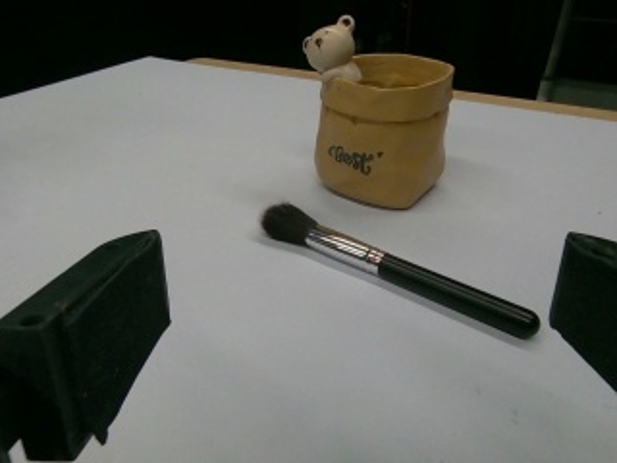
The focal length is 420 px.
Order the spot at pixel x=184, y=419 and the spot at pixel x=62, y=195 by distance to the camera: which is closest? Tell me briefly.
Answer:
Closer: the spot at pixel x=184, y=419
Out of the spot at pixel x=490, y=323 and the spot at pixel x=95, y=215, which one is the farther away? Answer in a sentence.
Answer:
The spot at pixel x=95, y=215 sits farther back.
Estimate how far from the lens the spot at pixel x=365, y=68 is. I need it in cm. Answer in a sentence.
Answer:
I'd estimate 27.4 cm.
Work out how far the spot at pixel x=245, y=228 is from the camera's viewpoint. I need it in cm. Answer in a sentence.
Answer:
It's 25.7 cm away.
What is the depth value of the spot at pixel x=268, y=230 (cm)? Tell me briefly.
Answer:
Around 23.9 cm.
